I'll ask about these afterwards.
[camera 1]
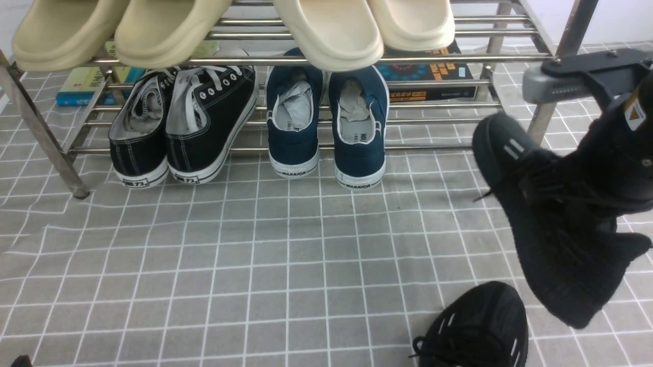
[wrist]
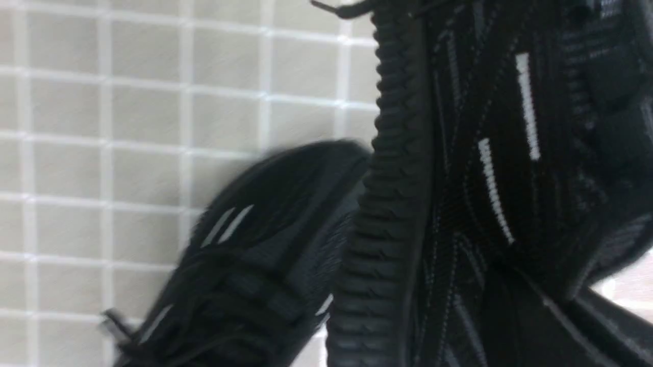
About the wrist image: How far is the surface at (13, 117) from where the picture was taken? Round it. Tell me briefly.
Its depth is about 0.29 m.
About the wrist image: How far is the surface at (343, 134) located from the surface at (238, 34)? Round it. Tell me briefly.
Best guess: 0.09 m.
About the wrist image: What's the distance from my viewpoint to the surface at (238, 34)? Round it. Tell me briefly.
Close to 0.29 m.
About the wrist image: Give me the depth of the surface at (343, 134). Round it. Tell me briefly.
The depth is 0.30 m.
